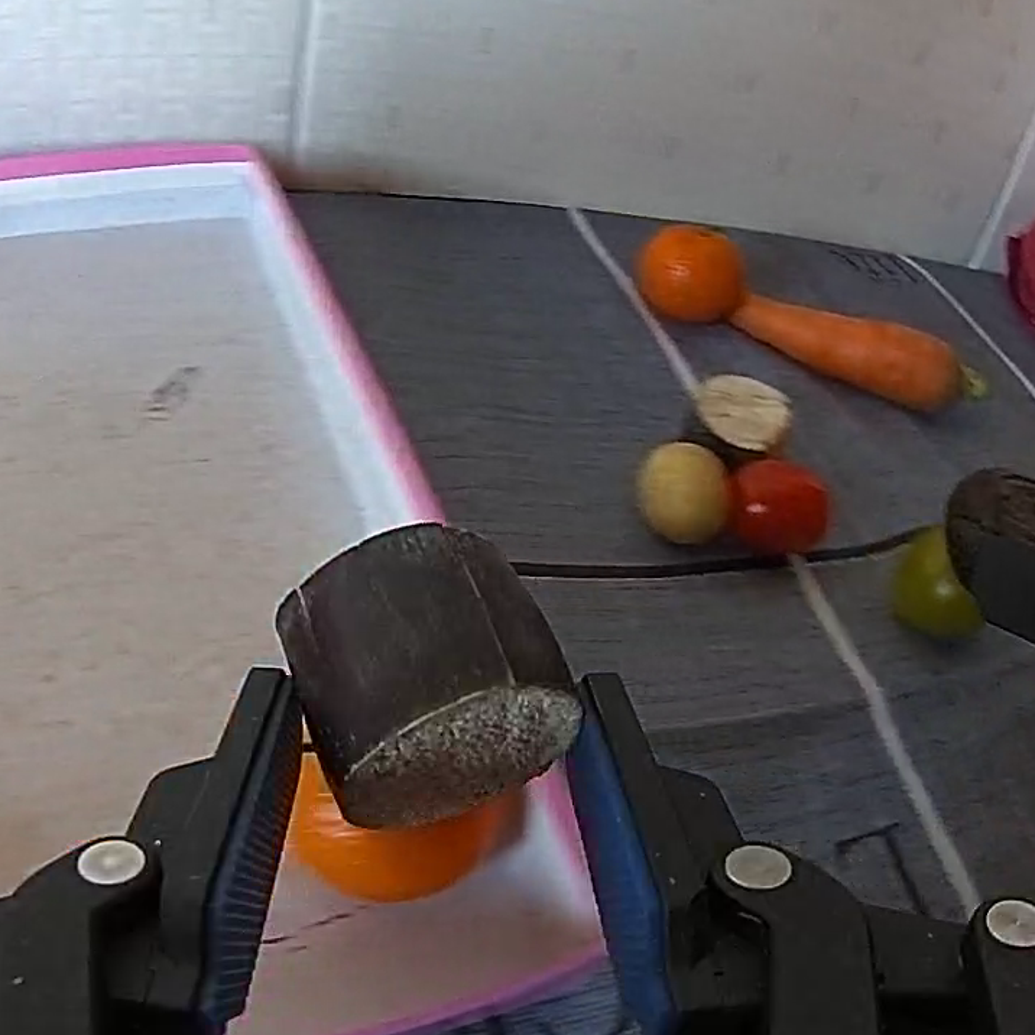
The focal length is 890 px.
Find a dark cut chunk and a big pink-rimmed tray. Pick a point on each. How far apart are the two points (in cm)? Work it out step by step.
Dark cut chunk: at (422, 681), depth: about 9.9 cm
Big pink-rimmed tray: at (356, 378), depth: about 22.1 cm
Gap in the image plane: about 4.9 cm
Depth gap = 22.1 - 9.9 = 12.2 cm
Total distance = sqrt(gap in the image plane^2 + depth gap^2) = sqrt(4.9^2 + 12.2^2) = 13.1 cm
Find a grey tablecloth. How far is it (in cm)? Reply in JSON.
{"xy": [823, 766], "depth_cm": 18.6}
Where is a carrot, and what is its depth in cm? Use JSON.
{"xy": [849, 349], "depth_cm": 30.3}
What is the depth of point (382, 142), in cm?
35.0
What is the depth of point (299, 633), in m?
0.112
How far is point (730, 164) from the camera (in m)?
0.382
